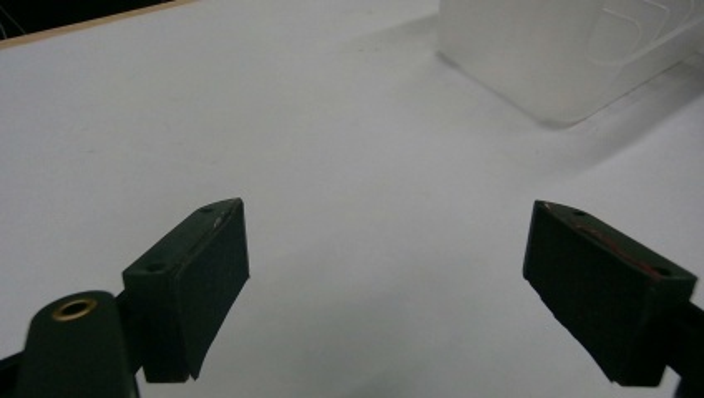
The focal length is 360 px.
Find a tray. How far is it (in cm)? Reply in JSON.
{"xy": [565, 57], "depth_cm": 19.9}
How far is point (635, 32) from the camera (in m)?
0.21
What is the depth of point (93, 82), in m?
0.28
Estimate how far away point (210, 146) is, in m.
0.23
